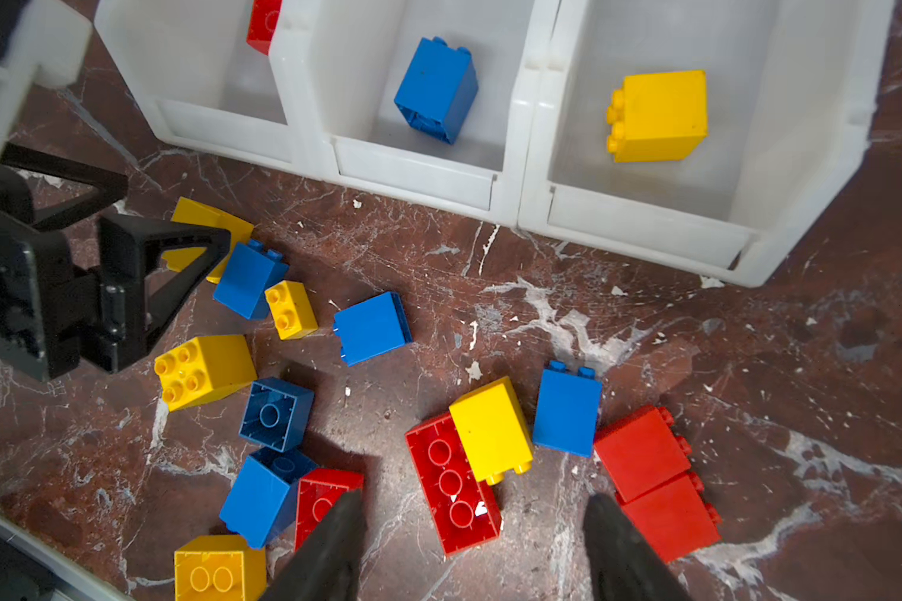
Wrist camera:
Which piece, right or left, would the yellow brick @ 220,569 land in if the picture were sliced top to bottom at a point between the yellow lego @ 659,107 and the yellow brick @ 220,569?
Left.
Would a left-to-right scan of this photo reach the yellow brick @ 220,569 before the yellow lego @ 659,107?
Yes.
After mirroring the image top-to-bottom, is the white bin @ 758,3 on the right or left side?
Right.
